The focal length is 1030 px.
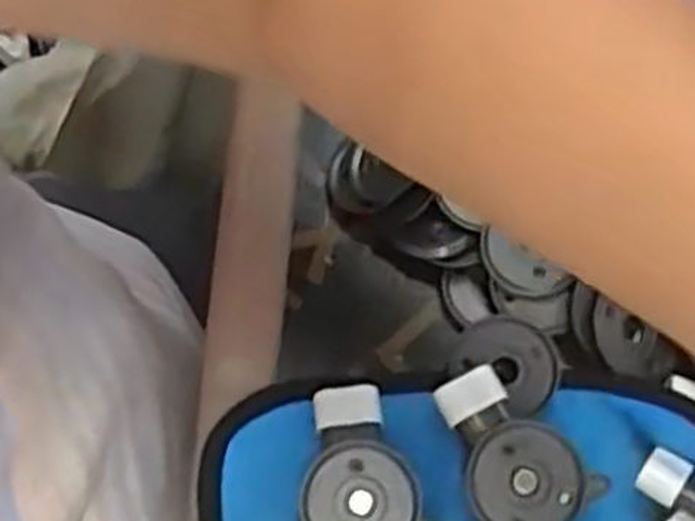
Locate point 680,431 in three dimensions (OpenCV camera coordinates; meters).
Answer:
(0.127, 0.065, 0.393)

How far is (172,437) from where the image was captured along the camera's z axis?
0.427m

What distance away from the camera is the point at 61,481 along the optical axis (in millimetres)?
364

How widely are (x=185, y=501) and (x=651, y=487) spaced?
18.2 cm

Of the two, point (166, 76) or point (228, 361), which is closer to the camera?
point (228, 361)

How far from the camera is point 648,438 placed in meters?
0.398

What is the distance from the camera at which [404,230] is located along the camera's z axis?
416 millimetres

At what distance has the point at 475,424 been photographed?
394 mm

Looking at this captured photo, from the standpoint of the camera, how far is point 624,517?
39.3cm

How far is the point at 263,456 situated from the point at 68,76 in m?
0.324

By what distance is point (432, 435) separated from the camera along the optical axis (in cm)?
40.1

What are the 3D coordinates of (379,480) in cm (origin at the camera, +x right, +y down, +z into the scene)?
(1.2, 7.9, 37.7)

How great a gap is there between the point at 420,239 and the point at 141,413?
0.132 meters

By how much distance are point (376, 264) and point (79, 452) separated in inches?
8.98

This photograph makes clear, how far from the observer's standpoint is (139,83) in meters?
0.679

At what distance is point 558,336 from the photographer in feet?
1.341

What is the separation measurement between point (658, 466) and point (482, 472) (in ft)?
0.219

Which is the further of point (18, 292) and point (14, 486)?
point (18, 292)

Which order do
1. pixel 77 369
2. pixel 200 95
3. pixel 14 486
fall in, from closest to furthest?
pixel 14 486, pixel 77 369, pixel 200 95

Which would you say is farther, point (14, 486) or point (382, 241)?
point (382, 241)

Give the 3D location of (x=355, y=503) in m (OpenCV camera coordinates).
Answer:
(0.003, 0.088, 0.375)

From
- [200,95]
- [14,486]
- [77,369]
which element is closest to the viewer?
[14,486]

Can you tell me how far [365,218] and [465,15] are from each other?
0.197 m
